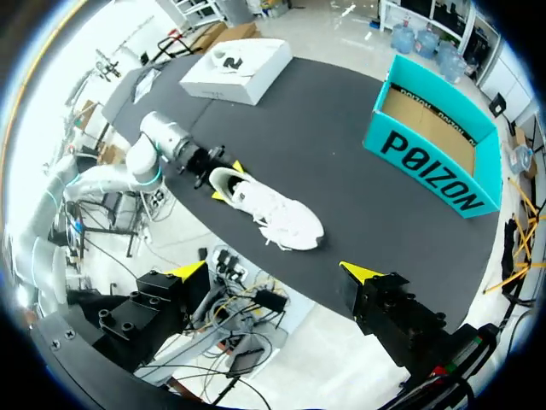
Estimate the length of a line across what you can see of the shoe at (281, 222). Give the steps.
Real span ≈ 27.4 cm
Endpoints: (212, 185), (319, 243)
Span in the image = √((319 - 212)² + (243 - 185)²) = 122 px
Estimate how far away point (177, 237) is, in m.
1.467
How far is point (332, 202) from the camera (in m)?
0.425
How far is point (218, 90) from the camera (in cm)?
53.1
